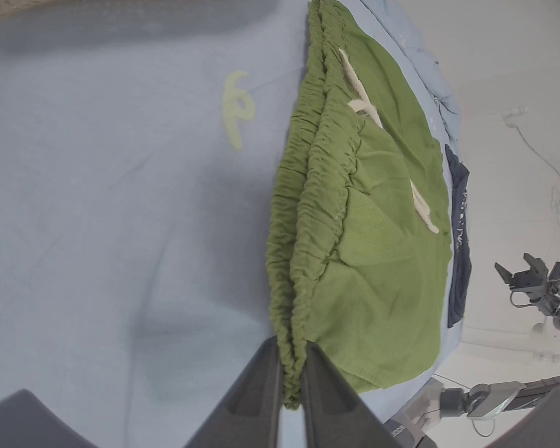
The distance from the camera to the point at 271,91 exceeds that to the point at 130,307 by 5.1cm.
